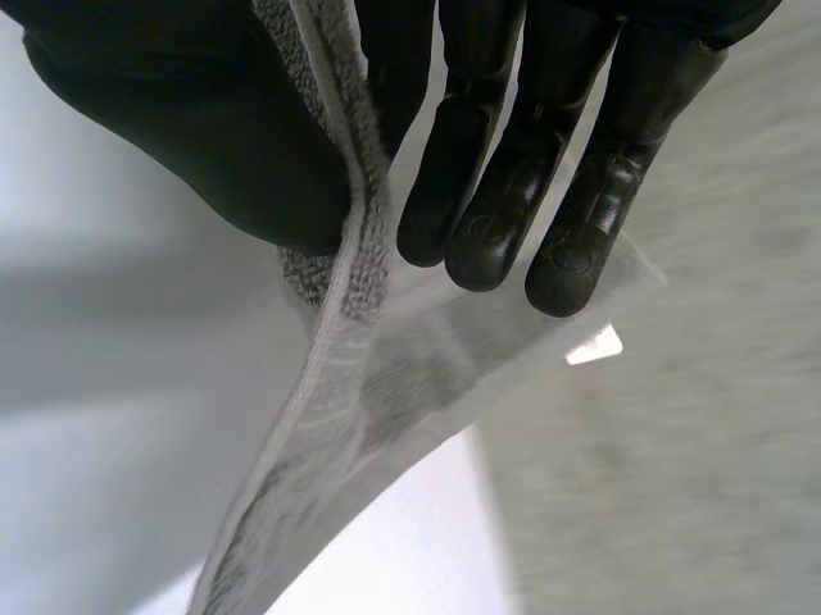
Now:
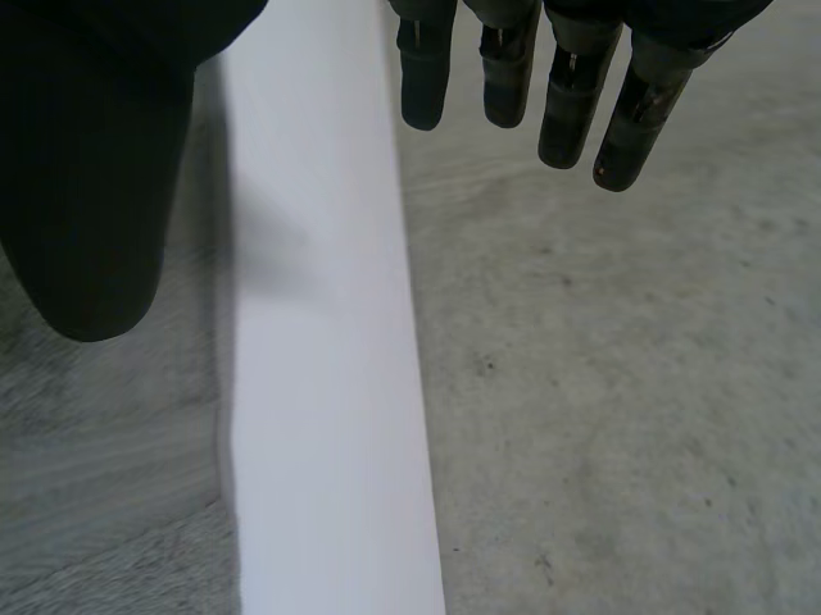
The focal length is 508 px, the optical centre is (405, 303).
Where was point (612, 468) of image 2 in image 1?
[605, 391]
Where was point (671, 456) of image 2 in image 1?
[652, 374]
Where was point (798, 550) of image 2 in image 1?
[763, 435]
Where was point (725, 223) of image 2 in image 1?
[673, 173]
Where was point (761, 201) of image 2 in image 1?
[702, 149]
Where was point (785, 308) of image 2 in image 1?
[732, 237]
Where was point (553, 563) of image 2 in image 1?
[568, 473]
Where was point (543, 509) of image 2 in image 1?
[554, 431]
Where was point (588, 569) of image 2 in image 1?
[596, 474]
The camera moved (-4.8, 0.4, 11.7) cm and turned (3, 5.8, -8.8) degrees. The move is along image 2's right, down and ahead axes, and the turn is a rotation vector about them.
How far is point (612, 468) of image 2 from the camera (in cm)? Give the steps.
Match in image 1: (605, 391)
Lens distortion: small
Without the rotation = (605, 391) rotated by (-3, -5.8, 8.8) degrees = (533, 440)
Disparity in x = 533 - 612 = -79 px
Pixels from centre = 533 - 405 = 128 px
Depth = (focal length * move right - pixels from centre * move ahead) / disparity = (508 * (-4.8) - 128 * 11.7) / (-79) = (-2438.4 - 1497.6) / (-79) = -3936 / (-79) = 49.8 cm
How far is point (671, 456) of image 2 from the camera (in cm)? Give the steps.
Match in image 1: (652, 374)
Lens distortion: small
Without the rotation = (652, 374) rotated by (-3, -5.8, 8.8) degrees = (578, 430)
Disparity in x = 578 - 671 = -93 px
Pixels from centre = 578 - 405 = 173 px
Depth = (focal length * move right - pixels from centre * move ahead) / disparity = (508 * (-4.8) - 173 * 11.7) / (-93) = (-2438.4 - 2024.1) / (-93) = -4462.5 / (-93) = 48.0 cm
